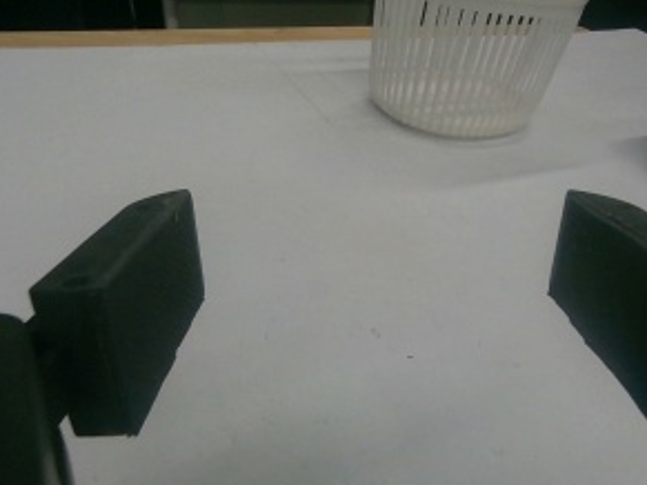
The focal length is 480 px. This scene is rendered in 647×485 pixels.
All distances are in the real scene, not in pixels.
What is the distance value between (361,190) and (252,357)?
4.88 inches

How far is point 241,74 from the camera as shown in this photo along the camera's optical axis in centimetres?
36.9

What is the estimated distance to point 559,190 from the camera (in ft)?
0.951

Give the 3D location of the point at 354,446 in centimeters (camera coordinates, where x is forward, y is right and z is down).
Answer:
(15.0, 1.0, 6.4)

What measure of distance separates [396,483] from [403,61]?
0.248 m

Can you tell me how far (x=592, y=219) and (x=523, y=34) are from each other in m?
0.231

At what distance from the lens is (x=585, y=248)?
0.296 ft

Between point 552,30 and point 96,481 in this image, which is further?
point 552,30

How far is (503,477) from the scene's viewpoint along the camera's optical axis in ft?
0.481

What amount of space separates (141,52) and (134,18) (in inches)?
50.53

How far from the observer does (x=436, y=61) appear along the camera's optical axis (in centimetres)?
29.0

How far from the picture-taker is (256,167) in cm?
27.0

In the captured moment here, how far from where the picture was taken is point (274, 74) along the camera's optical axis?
377 millimetres

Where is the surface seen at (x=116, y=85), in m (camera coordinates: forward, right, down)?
(0.330, -0.137, -0.105)

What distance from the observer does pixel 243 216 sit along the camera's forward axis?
23.5 centimetres

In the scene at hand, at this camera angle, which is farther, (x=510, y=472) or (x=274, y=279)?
(x=274, y=279)

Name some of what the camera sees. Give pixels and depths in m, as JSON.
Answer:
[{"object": "basket", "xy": [472, 56], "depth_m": 0.284}]

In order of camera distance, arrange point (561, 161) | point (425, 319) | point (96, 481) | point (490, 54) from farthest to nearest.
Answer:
point (561, 161) → point (490, 54) → point (425, 319) → point (96, 481)
